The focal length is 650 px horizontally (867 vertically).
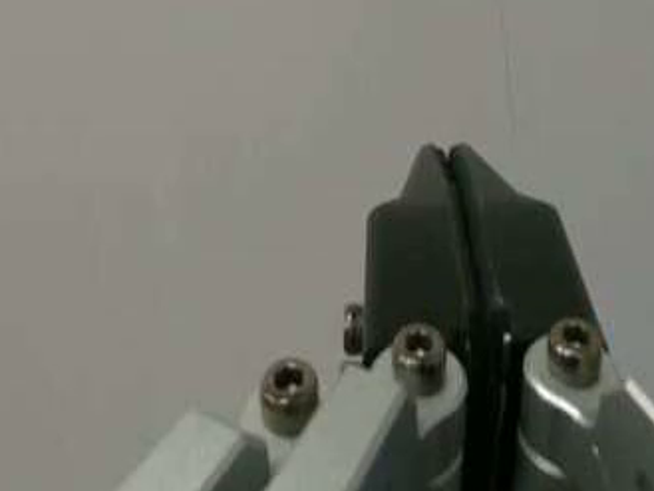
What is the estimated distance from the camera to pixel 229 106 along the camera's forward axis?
575mm

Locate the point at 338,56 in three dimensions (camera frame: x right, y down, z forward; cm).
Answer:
(1.1, -12.4, 56.1)

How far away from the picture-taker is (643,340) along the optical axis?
0.58 meters

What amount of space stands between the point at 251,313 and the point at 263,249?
0.05m

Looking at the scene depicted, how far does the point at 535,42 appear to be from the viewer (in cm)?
54.7

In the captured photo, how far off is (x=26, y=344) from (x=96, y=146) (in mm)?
151

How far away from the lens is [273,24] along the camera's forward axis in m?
0.56

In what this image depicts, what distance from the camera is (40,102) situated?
0.58 m

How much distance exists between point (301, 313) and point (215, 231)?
95 millimetres

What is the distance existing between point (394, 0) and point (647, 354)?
334 mm

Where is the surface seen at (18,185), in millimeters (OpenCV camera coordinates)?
(-273, -41, 598)

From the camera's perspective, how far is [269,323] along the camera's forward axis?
602 mm

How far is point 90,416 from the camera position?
0.62m

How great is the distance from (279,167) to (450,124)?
15.5 cm

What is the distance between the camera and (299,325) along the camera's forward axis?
0.60m

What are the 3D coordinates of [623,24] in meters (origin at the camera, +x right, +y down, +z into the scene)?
(0.261, -0.145, 0.538)

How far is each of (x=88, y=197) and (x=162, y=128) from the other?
0.08m

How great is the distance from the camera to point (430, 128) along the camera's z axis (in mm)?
562
